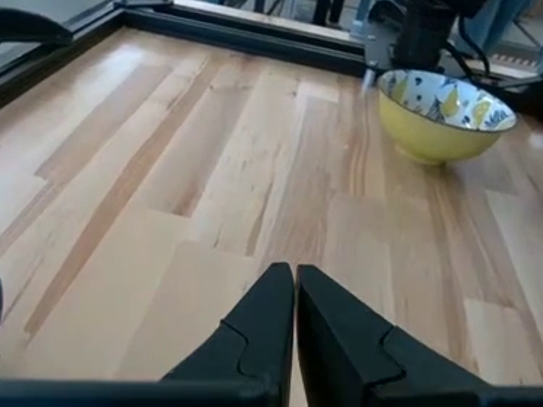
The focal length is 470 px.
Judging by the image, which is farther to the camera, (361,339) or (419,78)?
(419,78)

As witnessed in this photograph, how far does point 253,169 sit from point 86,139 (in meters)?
0.131

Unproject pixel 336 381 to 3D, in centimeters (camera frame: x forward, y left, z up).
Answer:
(7.4, -1.0, -2.8)

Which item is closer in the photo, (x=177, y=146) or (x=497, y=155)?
(x=177, y=146)

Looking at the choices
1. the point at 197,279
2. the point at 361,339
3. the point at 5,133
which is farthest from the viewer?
the point at 5,133

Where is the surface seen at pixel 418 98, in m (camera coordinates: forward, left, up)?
(0.463, -0.142, 0.102)

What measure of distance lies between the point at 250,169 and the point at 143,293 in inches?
5.85

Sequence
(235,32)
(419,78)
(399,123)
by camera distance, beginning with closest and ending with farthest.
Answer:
(399,123)
(419,78)
(235,32)

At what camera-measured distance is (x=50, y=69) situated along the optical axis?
43.8 centimetres

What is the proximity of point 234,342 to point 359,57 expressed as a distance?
565 mm

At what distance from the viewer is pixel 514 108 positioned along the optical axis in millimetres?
571

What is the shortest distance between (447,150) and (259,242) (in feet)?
0.630

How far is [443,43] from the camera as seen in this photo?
1.816ft

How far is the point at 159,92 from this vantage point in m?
0.449

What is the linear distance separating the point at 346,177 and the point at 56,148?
0.225m

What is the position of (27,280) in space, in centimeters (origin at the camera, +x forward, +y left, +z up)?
(24.4, 12.9, -4.1)

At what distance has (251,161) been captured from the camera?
1.245 feet

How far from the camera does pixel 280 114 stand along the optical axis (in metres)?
0.455

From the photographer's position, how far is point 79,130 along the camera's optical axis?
0.372 metres

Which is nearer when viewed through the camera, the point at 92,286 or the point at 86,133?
the point at 92,286

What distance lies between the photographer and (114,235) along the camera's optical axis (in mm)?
283

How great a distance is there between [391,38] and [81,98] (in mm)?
415

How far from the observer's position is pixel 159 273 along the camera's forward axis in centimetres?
26.5
